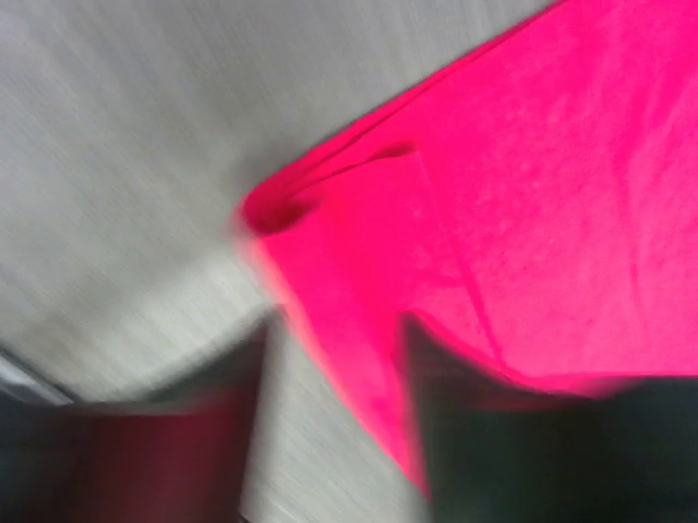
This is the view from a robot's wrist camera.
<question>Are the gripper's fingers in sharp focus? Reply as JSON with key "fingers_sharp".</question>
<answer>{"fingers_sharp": false}</answer>
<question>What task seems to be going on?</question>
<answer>The gripper seems to be folding or handling a piece of cloth.</answer>
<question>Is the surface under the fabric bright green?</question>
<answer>No, it's grey.</answer>
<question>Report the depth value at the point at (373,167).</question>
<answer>0.208 m</answer>
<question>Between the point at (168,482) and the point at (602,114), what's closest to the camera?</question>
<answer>the point at (168,482)</answer>
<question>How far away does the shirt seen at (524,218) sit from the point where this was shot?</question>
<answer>0.245 m</answer>
